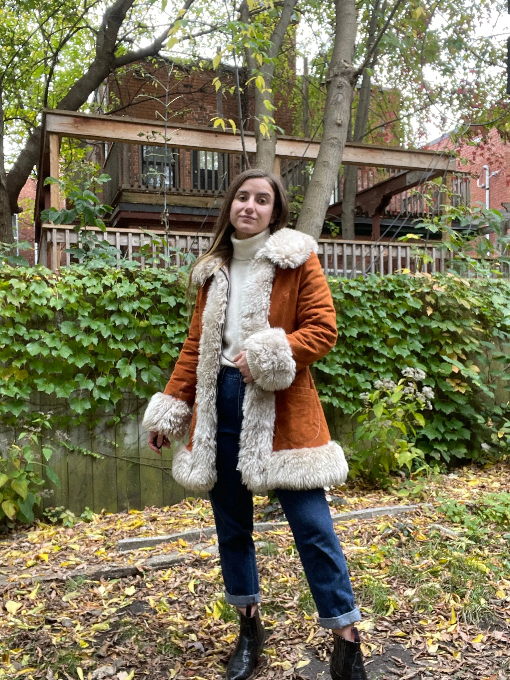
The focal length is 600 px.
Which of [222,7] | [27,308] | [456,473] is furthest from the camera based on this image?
[222,7]

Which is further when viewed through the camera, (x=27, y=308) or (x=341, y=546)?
(x=27, y=308)

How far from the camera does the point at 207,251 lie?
7.60 feet

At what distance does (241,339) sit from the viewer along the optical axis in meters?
2.05

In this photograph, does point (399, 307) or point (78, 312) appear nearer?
point (78, 312)

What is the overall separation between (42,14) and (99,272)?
8477 mm

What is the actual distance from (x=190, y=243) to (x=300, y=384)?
521 centimetres

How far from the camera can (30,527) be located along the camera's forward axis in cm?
401

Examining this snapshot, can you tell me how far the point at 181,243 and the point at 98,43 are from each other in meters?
4.90

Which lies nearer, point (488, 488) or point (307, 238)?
point (307, 238)

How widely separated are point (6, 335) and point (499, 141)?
1081cm

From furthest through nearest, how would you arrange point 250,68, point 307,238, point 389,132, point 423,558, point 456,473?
point 389,132 > point 250,68 > point 456,473 > point 423,558 > point 307,238

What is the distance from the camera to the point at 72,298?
13.5 feet

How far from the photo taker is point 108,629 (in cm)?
261

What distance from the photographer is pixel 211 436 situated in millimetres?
2076

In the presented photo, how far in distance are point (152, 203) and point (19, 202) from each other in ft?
52.7

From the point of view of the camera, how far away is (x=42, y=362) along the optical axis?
13.4 feet

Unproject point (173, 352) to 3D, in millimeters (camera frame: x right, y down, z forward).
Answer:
(-589, 92, 4379)

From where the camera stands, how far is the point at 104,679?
2236 mm

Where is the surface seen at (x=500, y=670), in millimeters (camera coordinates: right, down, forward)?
(882, 1188, 2156)

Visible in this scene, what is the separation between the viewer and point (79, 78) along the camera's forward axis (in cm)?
1430

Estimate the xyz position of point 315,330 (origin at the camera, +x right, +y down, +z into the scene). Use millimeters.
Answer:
(199, -31, 1987)

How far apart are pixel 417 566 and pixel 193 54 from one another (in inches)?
332
